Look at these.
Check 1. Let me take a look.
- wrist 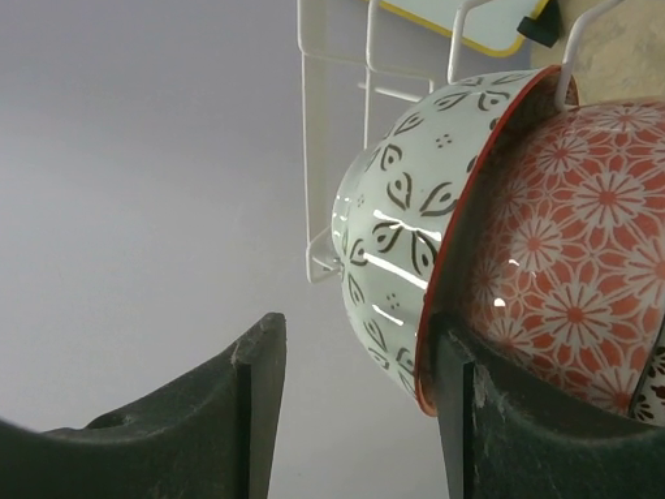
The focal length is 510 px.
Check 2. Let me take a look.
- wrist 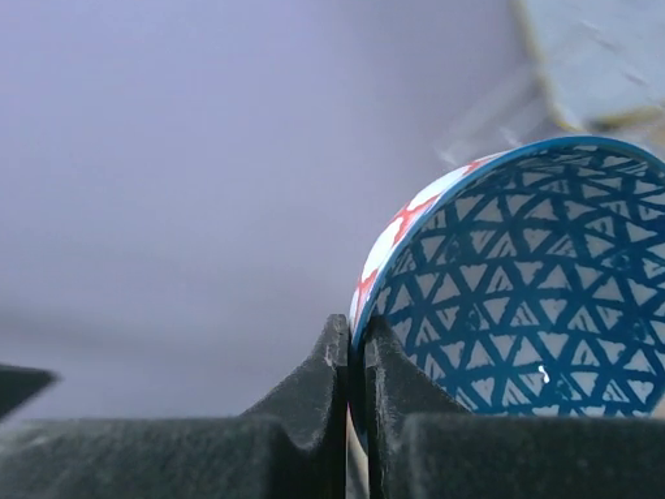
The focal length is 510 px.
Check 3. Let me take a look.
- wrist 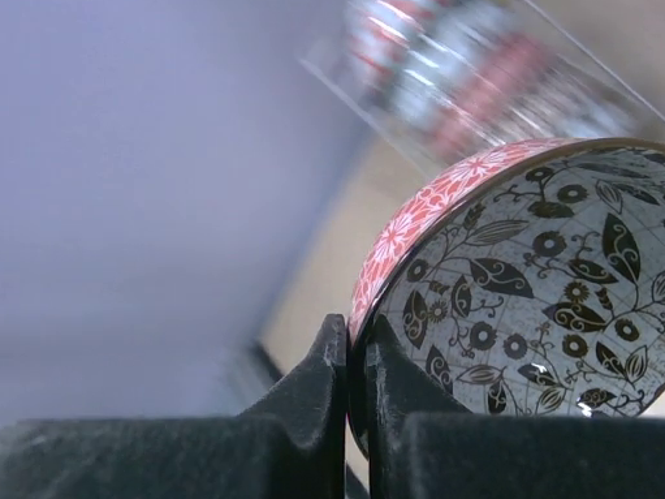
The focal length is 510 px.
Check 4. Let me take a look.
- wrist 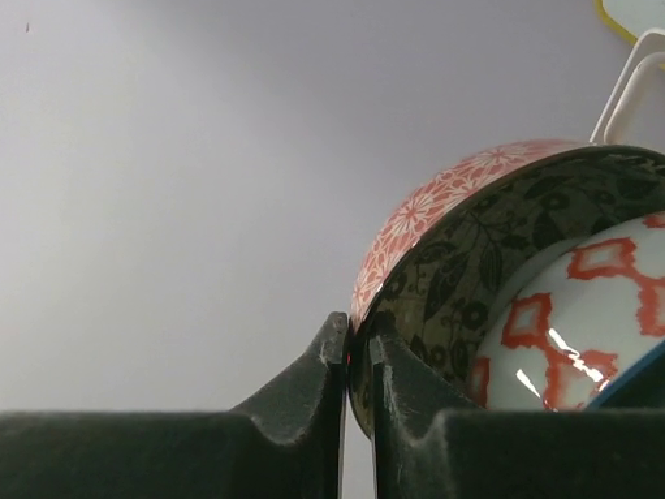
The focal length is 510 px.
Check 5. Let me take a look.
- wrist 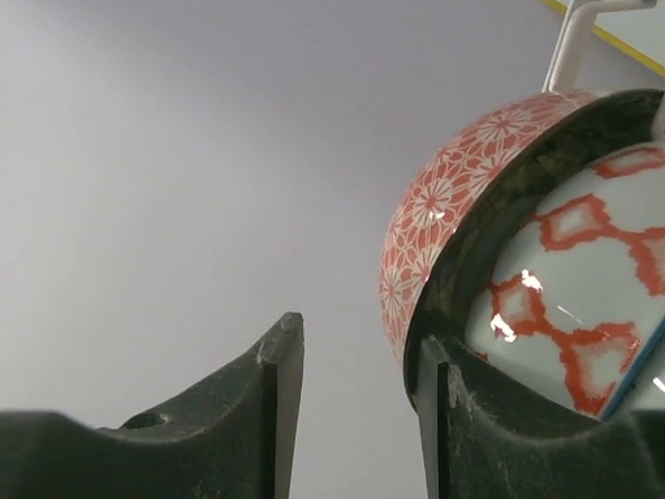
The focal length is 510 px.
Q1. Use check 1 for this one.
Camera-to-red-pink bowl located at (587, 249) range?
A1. 10.2 cm

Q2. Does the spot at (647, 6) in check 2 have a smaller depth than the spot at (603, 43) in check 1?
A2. no

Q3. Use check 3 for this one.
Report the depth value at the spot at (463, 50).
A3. 34.2 cm

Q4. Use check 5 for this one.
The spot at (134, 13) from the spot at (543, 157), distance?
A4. 45.5 cm

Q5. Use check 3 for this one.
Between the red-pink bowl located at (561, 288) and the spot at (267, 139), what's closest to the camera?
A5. the red-pink bowl located at (561, 288)

